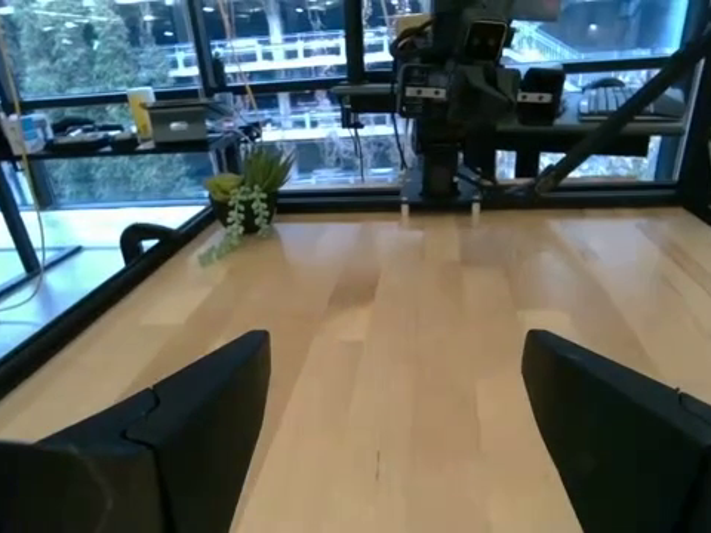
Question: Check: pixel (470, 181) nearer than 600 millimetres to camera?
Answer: no

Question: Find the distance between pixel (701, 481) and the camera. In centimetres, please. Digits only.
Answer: 6.0

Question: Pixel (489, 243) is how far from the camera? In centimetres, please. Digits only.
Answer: 61.2

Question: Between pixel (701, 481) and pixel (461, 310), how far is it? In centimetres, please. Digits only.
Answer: 41.2

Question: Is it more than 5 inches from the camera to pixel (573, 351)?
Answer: no

